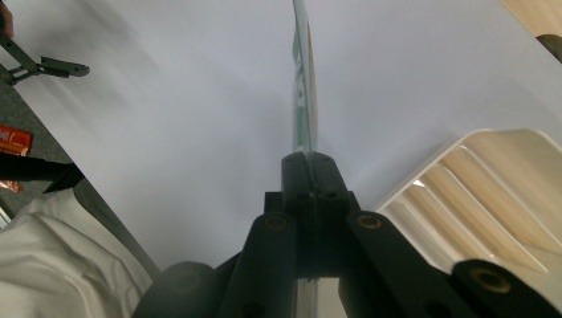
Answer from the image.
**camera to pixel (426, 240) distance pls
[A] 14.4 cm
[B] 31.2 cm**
[B] 31.2 cm

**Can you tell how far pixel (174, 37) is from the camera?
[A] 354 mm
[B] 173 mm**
[A] 354 mm

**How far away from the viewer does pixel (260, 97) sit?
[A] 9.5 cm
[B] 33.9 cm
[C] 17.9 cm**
[B] 33.9 cm

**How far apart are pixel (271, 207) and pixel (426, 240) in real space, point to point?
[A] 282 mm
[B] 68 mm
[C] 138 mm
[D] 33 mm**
[A] 282 mm

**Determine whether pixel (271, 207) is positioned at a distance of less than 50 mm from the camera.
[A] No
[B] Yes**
[A] No

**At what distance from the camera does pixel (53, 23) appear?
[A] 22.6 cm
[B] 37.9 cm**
[B] 37.9 cm

